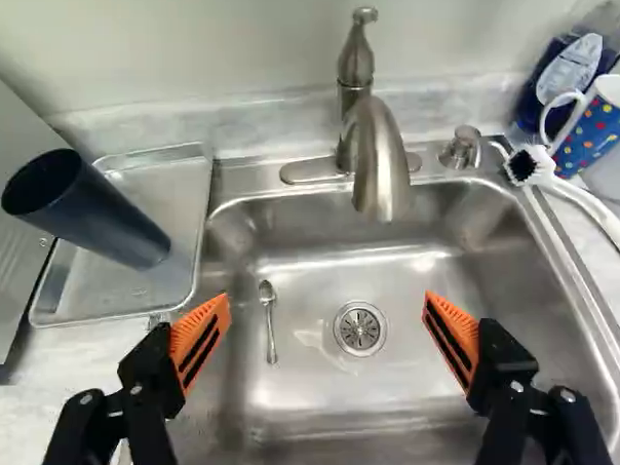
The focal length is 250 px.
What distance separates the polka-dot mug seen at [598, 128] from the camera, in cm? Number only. 31.6
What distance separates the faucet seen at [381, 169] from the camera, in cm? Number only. 19.5
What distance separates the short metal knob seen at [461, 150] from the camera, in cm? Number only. 41.3
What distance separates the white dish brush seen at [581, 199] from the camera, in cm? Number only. 36.1
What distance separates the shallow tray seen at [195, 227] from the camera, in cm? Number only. 41.6
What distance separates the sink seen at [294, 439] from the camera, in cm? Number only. 40.4
